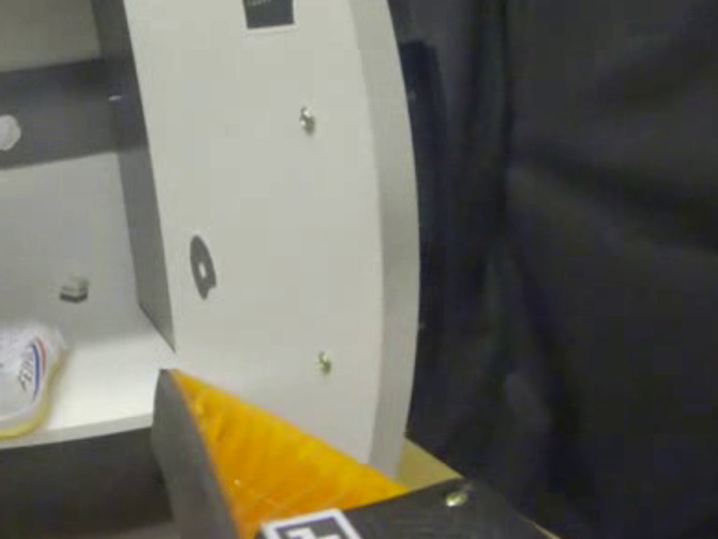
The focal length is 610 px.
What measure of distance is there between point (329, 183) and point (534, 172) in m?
0.95

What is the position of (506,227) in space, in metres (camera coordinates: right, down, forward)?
(0.291, -0.071, 1.131)

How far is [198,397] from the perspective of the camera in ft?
0.46

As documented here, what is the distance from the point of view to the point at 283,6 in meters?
0.17

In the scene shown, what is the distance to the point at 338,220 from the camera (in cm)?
18.6

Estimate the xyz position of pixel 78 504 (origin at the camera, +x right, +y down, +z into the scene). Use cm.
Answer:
(-25.4, 29.8, 54.6)

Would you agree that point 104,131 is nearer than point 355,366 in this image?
No

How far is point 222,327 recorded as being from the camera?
0.30 m

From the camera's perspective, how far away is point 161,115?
318 millimetres

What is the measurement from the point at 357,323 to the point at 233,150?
10.7cm

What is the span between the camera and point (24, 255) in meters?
0.59

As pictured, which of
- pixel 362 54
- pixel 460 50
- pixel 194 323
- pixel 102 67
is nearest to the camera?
pixel 362 54

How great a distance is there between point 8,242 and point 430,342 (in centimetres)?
79.0

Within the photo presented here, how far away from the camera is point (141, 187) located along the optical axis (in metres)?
0.55

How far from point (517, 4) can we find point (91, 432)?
100.8 centimetres

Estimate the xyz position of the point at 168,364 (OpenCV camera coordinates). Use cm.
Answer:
(-16.9, 10.3, 53.2)

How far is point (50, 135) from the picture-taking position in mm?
575

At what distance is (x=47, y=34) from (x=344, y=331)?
0.58 metres

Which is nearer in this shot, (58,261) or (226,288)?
(226,288)

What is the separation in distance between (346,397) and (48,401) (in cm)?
31.8

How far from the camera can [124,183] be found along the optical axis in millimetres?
624

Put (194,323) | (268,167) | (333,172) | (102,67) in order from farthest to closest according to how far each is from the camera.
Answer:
(102,67) → (194,323) → (268,167) → (333,172)
